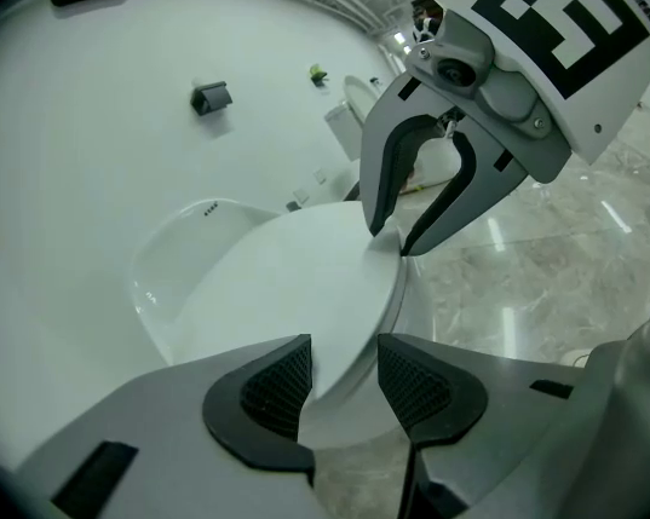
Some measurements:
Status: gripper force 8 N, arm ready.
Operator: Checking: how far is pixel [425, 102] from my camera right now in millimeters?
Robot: 72 mm
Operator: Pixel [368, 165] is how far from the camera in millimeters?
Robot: 114 mm
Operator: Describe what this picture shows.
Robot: A wide-angle view past a gripper's jaws shows a white toilet with its lid down in a bathroom, with a second gripper reaching in from the upper right.
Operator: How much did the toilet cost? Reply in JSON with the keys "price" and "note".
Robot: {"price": null, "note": "The price can't be told from the photo."}
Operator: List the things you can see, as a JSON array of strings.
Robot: ["toilet", "gripper jaws at the bottom edge", "second gripper with a black and white marker", "grey holder on the wall", "white wall", "shiny tiled floor", "small green plant"]
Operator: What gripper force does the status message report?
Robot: The status message reports a gripper force of 8 N.
